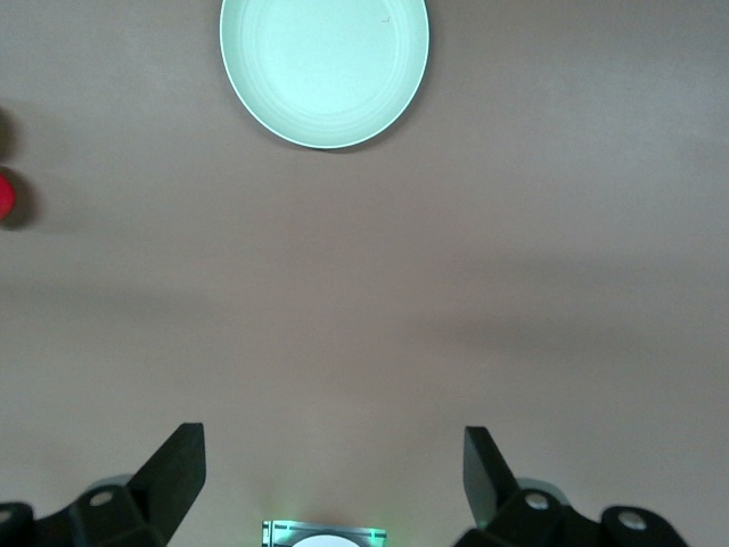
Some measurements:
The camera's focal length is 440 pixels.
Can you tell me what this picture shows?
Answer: A pale mint-green plate sits on a plain greyish surface, with a bit of a red object at the left edge and two black gripper fingers at the bottom.
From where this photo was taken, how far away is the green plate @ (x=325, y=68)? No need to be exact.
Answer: The camera is 0.50 m from the green plate @ (x=325, y=68).
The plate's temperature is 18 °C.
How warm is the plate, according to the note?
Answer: The plate is at 18 °C.
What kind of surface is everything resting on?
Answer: a plain greyish-beige surface
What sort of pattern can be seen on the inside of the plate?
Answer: faint concentric rings
